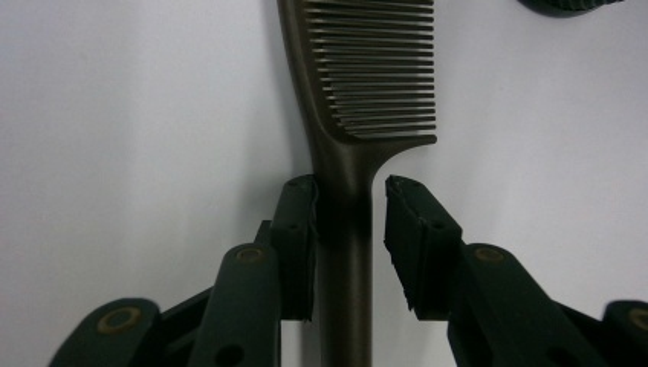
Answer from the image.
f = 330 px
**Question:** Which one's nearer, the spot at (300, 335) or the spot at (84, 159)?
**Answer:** The spot at (84, 159) is nearer.

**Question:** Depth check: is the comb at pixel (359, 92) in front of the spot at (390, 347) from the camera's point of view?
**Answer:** Yes

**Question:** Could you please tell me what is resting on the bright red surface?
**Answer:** The surface is actually a pale white or grey rather than bright red, and a comb is resting on it.

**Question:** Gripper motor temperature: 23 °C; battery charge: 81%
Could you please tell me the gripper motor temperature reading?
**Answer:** 23 °C

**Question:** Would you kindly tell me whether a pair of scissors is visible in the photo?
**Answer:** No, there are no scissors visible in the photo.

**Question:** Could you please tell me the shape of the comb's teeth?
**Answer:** Thin, straight and parallel

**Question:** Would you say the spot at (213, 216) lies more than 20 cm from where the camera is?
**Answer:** No

